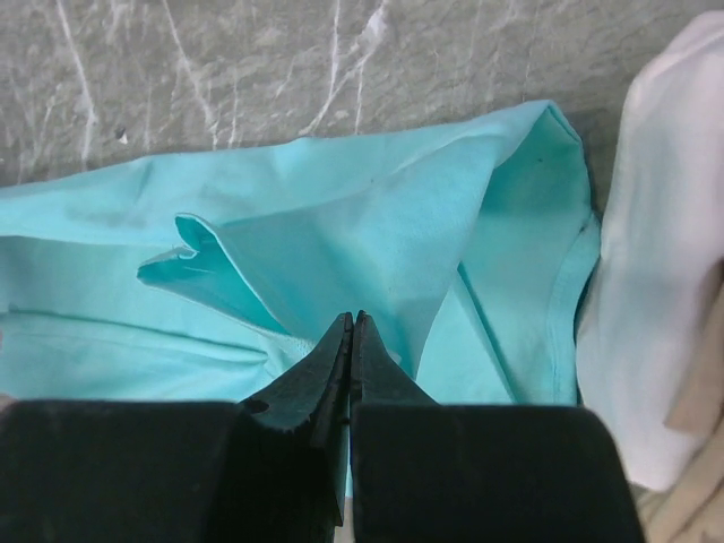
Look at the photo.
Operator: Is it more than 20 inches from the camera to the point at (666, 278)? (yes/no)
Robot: No.
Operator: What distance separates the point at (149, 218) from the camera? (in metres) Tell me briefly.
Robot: The z-distance from the camera to the point at (149, 218) is 0.347 metres.
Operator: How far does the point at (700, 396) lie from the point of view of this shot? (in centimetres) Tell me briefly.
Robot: The point at (700, 396) lies at roughly 16.3 centimetres from the camera.
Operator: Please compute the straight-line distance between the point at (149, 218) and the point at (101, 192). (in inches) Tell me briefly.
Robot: Between the point at (149, 218) and the point at (101, 192), the distance is 2.1 inches.
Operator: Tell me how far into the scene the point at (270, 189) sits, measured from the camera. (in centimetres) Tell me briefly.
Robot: Measured from the camera, the point at (270, 189) is 31.2 centimetres away.
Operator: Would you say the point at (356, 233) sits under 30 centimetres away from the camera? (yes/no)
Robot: Yes.
